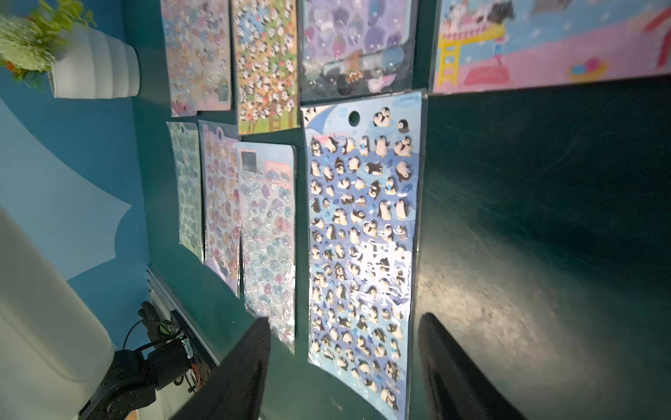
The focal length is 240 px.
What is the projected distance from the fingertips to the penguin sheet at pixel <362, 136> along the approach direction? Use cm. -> 10.2
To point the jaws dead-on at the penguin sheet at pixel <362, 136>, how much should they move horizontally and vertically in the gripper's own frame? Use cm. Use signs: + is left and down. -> -1.3, -5.2
